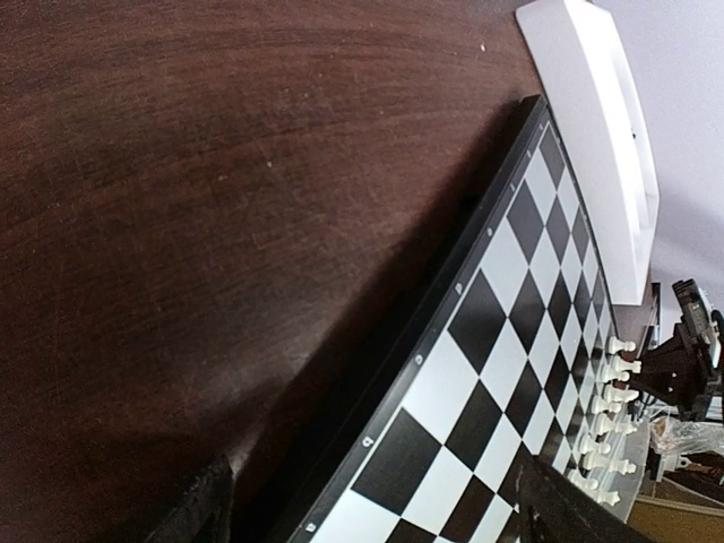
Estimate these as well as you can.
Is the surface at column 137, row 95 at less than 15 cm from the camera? yes
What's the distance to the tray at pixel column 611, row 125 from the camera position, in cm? Roughly 23.3 cm.
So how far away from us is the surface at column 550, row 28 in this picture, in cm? The depth is 21.2 cm.
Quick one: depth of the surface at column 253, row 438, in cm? Estimated at 10.2 cm.
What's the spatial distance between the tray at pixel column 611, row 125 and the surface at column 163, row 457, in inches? Close to 12.8 in.
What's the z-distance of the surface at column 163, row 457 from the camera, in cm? That's 8.4 cm.
